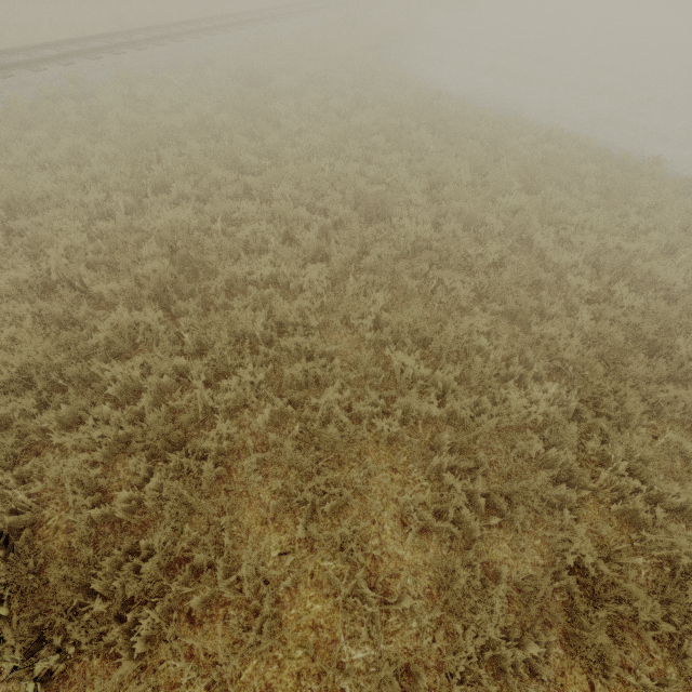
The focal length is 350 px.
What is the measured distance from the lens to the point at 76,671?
291 cm

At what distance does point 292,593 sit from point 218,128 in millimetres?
11296

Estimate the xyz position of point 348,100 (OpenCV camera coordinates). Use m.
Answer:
(0.09, -8.05, 11.33)

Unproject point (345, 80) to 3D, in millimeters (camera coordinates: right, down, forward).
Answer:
(-20, -10051, 13102)

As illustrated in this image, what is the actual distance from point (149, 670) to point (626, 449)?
18.3 ft

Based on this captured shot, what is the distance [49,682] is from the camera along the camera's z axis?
9.23 ft

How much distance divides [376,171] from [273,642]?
892 cm

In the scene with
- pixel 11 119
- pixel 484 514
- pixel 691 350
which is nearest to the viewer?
pixel 484 514

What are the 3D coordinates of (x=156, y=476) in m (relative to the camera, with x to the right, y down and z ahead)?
(-2.03, 1.39, 3.70)

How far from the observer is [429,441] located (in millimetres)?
4430

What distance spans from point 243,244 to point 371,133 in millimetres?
6429

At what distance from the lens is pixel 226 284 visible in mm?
5914

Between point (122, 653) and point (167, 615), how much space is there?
0.38 metres

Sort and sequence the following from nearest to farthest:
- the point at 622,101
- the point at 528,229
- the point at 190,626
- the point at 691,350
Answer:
the point at 190,626
the point at 691,350
the point at 528,229
the point at 622,101

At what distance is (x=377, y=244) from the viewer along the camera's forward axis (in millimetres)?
6664

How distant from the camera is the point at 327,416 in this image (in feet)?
14.5

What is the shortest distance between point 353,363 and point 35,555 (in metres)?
4.04

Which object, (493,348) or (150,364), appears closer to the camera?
(150,364)

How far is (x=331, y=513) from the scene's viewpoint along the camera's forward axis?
378cm

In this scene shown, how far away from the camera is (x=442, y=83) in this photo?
15.4 metres

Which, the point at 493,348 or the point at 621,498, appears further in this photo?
the point at 493,348

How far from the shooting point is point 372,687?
2855mm

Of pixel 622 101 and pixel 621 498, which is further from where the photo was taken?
pixel 622 101
